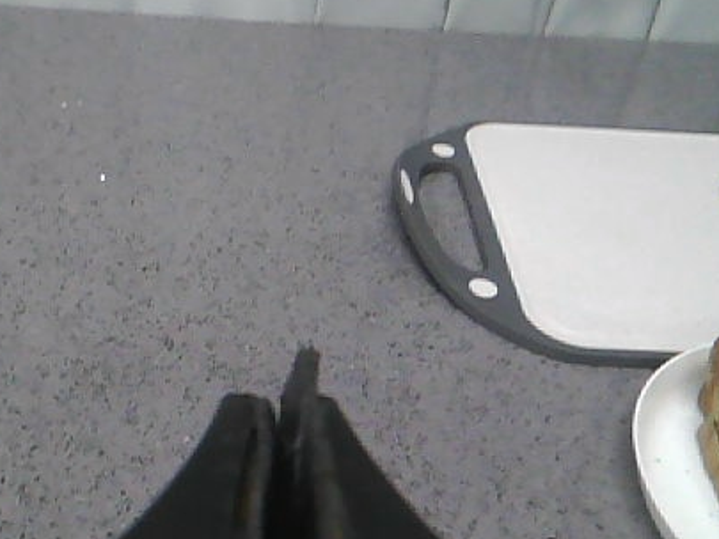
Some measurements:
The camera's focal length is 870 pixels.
Distance between the spot at pixel (x=137, y=486) and the spot at pixel (x=141, y=82) please
[millimeters]

375

Which is closer to the camera if you compare the spot at pixel (x=27, y=323) and the spot at pixel (x=141, y=82)?

spot at pixel (x=27, y=323)

Depth estimate for the spot at pixel (x=315, y=48), please. [millimeters]

724

Which would the camera see as farther away: the spot at pixel (x=137, y=486) or the spot at pixel (x=299, y=456)?

spot at pixel (x=137, y=486)

I'm trying to tell which is farther from the camera, the spot at pixel (x=576, y=31) or the spot at pixel (x=439, y=123).

spot at pixel (x=576, y=31)

What distance is there between the spot at pixel (x=576, y=31) and the spot at pixel (x=315, y=48) (millimeters)?

247

